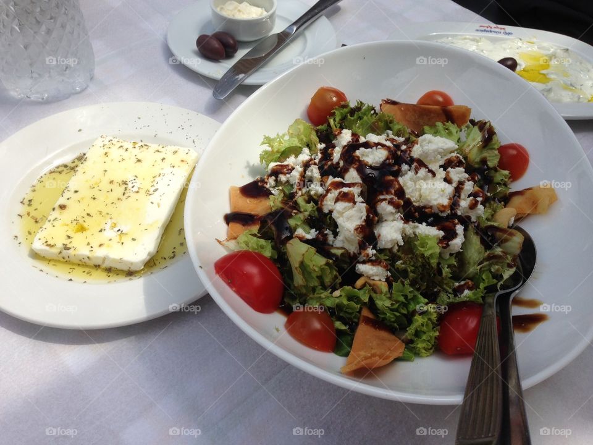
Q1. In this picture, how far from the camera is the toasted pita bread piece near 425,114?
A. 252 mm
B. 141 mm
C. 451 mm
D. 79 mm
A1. C. 451 mm

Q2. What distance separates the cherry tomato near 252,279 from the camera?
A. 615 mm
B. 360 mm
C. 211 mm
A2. B. 360 mm

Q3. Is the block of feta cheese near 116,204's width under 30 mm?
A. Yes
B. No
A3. B. No

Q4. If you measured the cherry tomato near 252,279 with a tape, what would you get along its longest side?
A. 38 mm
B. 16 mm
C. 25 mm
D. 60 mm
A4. A. 38 mm

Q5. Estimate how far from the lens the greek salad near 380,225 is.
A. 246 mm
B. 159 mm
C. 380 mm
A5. C. 380 mm

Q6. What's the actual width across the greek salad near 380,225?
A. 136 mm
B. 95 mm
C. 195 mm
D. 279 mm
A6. C. 195 mm

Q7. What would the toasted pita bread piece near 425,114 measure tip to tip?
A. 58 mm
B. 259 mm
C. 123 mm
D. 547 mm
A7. A. 58 mm

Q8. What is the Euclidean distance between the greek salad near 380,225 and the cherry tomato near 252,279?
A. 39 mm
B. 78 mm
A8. B. 78 mm

